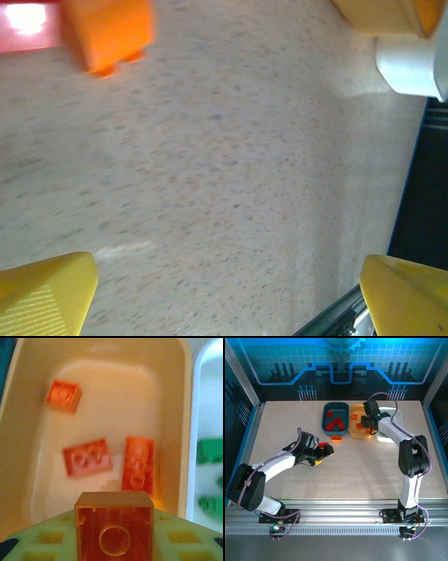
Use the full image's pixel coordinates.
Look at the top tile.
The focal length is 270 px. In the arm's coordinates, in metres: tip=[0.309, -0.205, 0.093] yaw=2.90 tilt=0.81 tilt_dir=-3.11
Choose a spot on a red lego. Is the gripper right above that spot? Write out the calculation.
Red lego: at (24, 19)
Going straight down, the gripper lands at: (121, 200)
Error right in the image ≈ -0.036 m
Error up in the image ≈ 0.080 m
Image right, in the arm's axes = (cos(yaw), sin(yaw)) = (cos(2.90), sin(2.90)) = (-0.971, 0.239)
Image up, in the arm's axes = (-sin(yaw), cos(yaw)) = (-0.239, -0.971)
Move = error right * image right + error up * image up = -0.036 * (-0.971, 0.239) + 0.080 * (-0.239, -0.971) = (0.016, -0.086) m
Goal = tip + move = (0.309, -0.205) + (0.016, -0.086) = (0.325, -0.291) m
Distance to move = sqrt(0.016^2 + (-0.086)^2) = 0.087 m
Lined up (within 0.02 m)? 0.087 >= 0.02, so no
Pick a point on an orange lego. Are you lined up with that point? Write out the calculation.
Orange lego: at (112, 31)
Going straight down, the gripper lands at: (121, 200)
Error right in the image ≈ -0.008 m
Error up in the image ≈ 0.082 m
Image right, in the arm's axes = (cos(yaw), sin(yaw)) = (cos(2.90), sin(2.90)) = (-0.971, 0.239)
Image up, in the arm's axes = (-sin(yaw), cos(yaw)) = (-0.239, -0.971)
Move = error right * image right + error up * image up = -0.008 * (-0.971, 0.239) + 0.082 * (-0.239, -0.971) = (-0.012, -0.082) m
Goal = tip + move = (0.309, -0.205) + (-0.012, -0.082) = (0.297, -0.287) m
Distance to move = sqrt((-0.012)^2 + (-0.082)^2) = 0.083 m
Lined up (within 0.02 m)? 0.083 >= 0.02, so no
